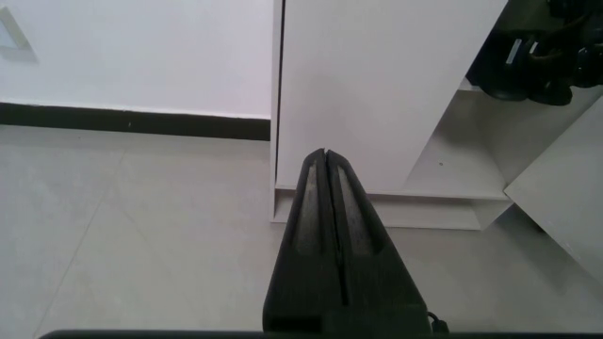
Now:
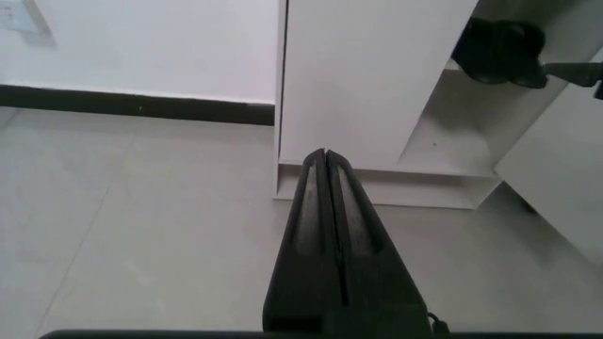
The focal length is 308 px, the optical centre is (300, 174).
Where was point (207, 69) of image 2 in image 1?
[199, 83]
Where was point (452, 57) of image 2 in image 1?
[467, 76]
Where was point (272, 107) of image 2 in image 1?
[268, 122]
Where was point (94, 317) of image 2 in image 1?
out of view
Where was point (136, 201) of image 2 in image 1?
[124, 226]
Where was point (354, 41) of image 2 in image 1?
[357, 64]
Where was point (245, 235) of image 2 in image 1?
[240, 264]
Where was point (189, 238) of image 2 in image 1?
[181, 268]
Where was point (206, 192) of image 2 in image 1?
[199, 215]
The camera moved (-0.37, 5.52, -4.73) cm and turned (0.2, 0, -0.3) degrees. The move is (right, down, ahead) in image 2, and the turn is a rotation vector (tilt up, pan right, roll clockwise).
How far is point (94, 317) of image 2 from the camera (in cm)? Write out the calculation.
Same point in image 1: out of view, so can't triangulate
Depth by eye ≈ 58.5 cm
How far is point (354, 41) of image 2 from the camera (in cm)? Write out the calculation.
Same point in image 1: (357, 64)
Lens distortion: small
Without the rotation = (357, 64) rotated by (-0.2, 0, 0.3) degrees = (358, 66)
Parallax in y = 66 − 41 = 25 px
Pixels from centre = 66 − 174 = -108 px
Depth = (focal length × move down − pixels from centre × move ahead) ÷ parallax = (308 × 5.52 − (-108) × (-4.73)) ÷ 25 = (1700.16 − 510.84) ÷ 25 = 1189.32 ÷ 25 = 47.6 cm
